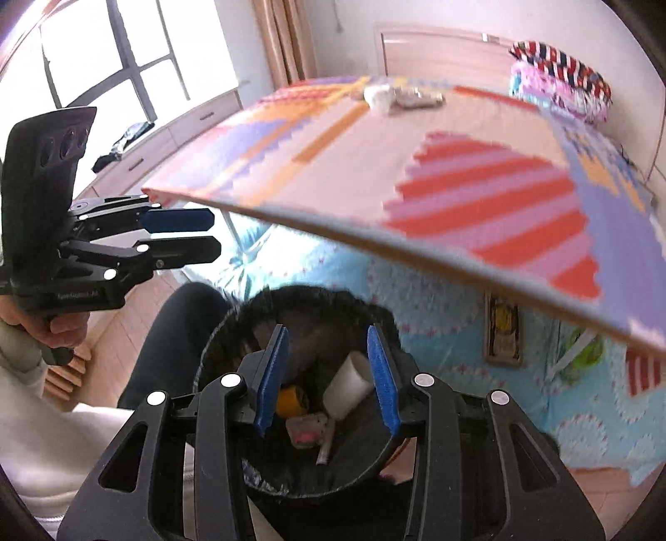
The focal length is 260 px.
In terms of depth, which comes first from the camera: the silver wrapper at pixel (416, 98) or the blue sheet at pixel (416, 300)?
Going with the silver wrapper.
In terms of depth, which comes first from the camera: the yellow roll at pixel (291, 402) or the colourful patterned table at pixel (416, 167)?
Going with the colourful patterned table.
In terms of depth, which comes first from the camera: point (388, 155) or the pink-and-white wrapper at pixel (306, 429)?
Going with point (388, 155).
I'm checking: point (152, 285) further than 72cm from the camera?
yes
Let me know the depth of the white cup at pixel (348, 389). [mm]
307mm, roughly.
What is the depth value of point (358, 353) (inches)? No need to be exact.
Around 12in.
